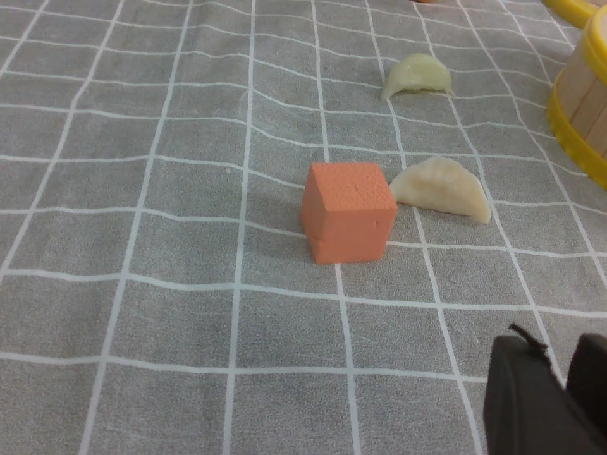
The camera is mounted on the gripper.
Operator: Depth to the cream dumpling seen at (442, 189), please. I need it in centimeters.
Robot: I'd estimate 30.8 cm.
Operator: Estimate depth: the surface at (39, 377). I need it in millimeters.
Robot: 209 mm from the camera.
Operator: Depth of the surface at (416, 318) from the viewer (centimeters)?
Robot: Maybe 25.8 cm.
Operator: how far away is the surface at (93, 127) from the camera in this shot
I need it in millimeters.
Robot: Around 316 mm.
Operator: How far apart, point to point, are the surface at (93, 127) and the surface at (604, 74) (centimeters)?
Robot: About 31.0 cm apart.
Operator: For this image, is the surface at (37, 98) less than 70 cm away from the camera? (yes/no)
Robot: yes
